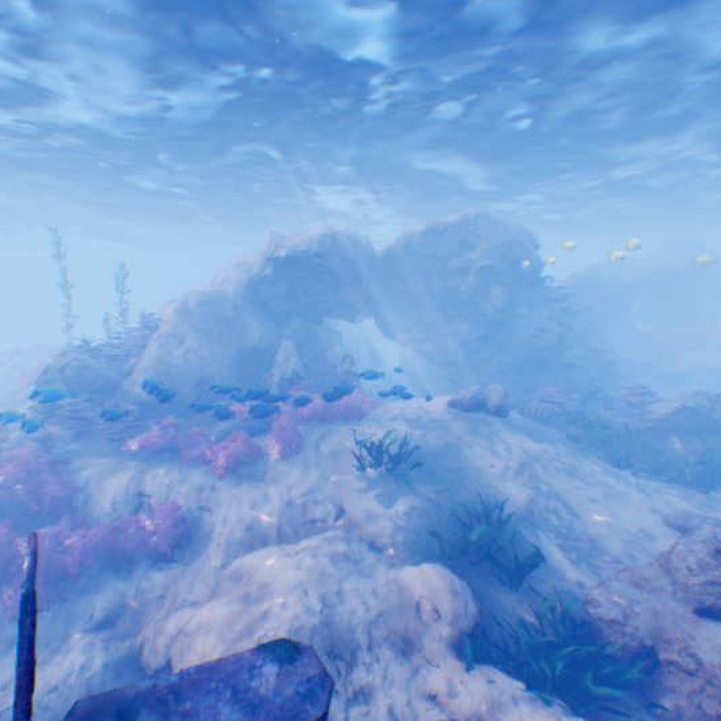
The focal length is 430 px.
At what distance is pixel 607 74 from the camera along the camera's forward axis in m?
13.8

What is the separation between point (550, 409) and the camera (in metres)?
16.6

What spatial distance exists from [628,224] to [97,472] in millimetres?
44385

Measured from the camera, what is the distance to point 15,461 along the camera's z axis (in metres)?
10.8

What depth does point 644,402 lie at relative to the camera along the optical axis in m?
16.4

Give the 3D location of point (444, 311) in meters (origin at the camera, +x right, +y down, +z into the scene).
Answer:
(3.98, -2.32, 21.09)

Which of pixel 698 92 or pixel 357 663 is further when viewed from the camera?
pixel 698 92

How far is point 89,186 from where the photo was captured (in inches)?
993

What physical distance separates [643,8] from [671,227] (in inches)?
1477

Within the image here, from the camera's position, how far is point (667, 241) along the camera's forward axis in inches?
2005

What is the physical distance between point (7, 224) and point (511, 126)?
137ft

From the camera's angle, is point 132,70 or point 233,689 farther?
point 132,70

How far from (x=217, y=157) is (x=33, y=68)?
855 centimetres

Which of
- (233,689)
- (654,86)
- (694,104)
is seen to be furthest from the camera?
(694,104)

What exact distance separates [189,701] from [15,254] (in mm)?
73906

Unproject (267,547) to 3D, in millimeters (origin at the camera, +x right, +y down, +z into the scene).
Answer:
(-2004, 4005, 9066)

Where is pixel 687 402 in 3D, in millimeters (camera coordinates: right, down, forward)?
(10819, 1402, 14866)

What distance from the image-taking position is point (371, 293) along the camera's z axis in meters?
20.4

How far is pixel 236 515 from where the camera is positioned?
1039 cm

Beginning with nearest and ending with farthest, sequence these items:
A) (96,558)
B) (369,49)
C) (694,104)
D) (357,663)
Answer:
(357,663), (96,558), (369,49), (694,104)

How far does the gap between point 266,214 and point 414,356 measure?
1706cm

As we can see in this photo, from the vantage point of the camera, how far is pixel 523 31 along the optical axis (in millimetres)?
11525
